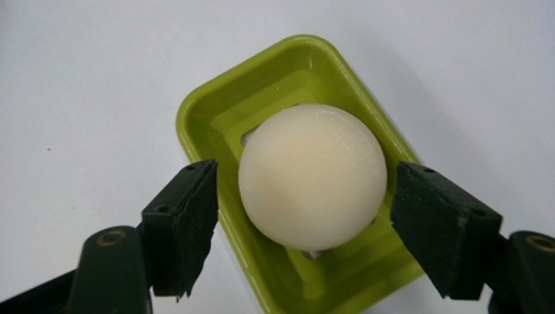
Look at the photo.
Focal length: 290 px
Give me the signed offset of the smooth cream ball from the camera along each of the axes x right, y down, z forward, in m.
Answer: (0.015, 0.007, 0.120)
